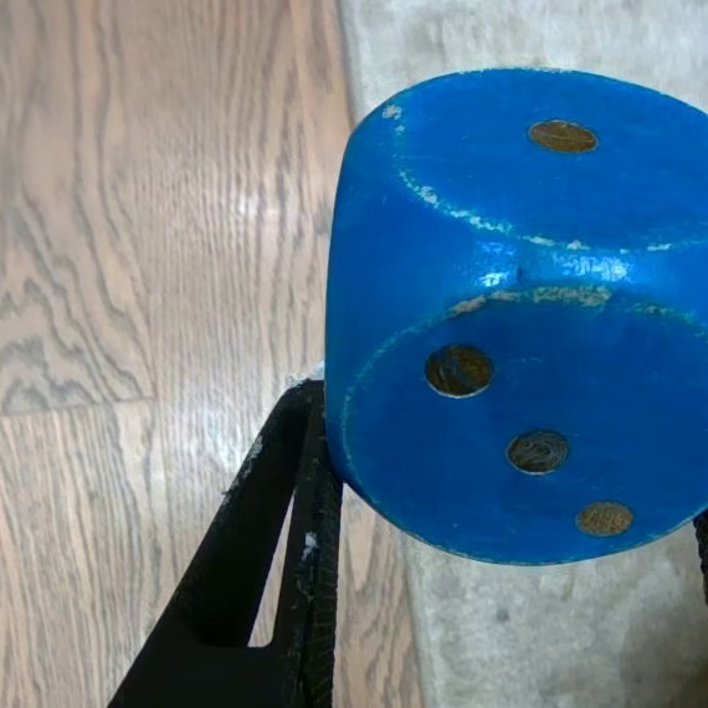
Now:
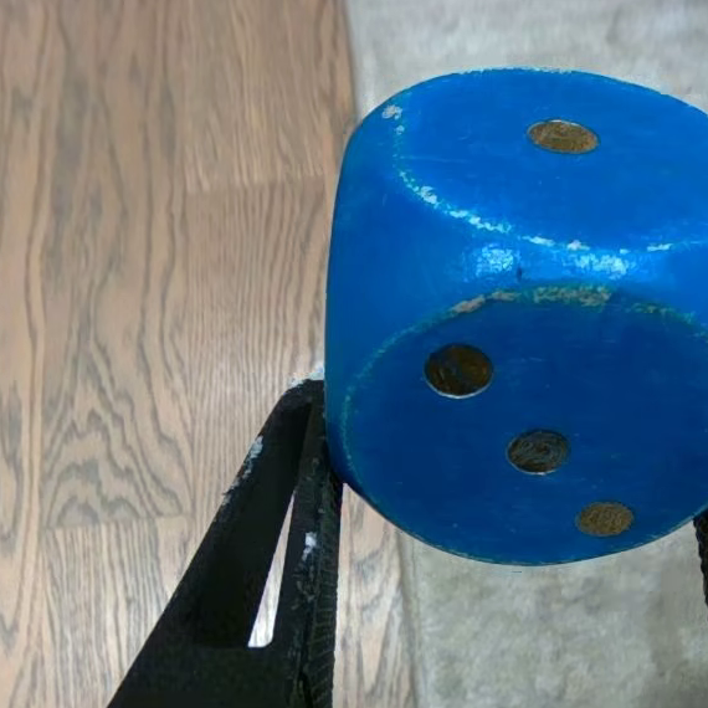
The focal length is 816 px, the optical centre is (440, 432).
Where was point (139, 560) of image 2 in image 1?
[99, 451]
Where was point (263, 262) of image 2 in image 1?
[218, 91]
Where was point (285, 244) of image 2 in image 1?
[242, 66]
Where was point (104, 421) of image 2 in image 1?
[44, 292]
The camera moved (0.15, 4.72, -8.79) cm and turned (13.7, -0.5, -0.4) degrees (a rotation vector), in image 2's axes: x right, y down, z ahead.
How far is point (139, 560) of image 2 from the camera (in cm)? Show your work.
Same point in image 1: (99, 451)
Lens distortion: small
Without the rotation = (99, 451) rotated by (-13.7, 0.5, 0.4) degrees = (95, 648)
Parallax in y = 648 - 560 = 88 px
Pixels from centre = 648 - 432 = 216 px
Depth = (focal length · move down - pixels from centre · move ahead) / parallax = (816 · 4.72 - 216 · (-8.79)) / 88 = (3851.52 - (-1898.64)) / 88 = 5750.16 / 88 = 65.3 cm
